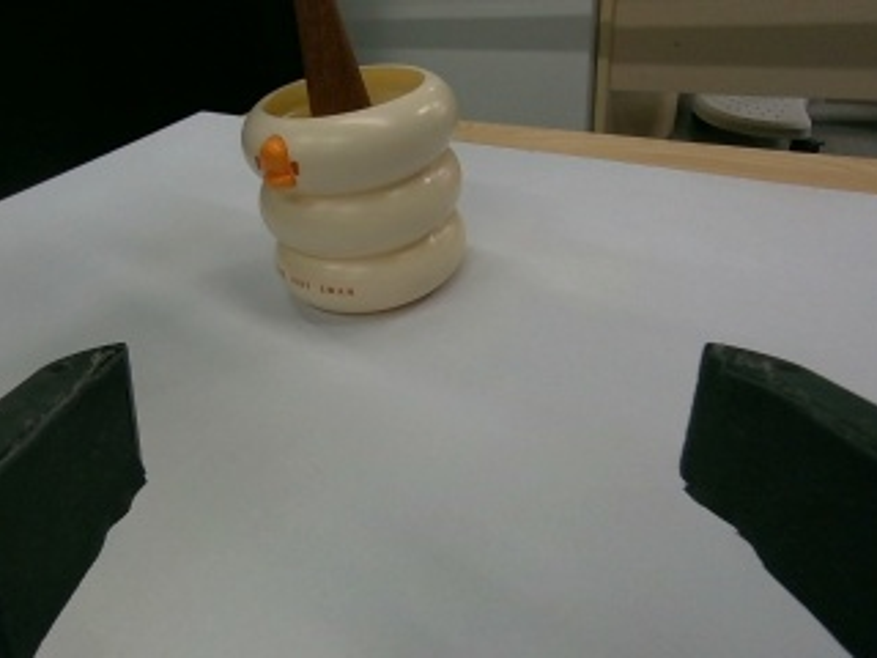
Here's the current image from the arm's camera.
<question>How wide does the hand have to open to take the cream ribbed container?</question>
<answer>Roughly 3.7 in</answer>
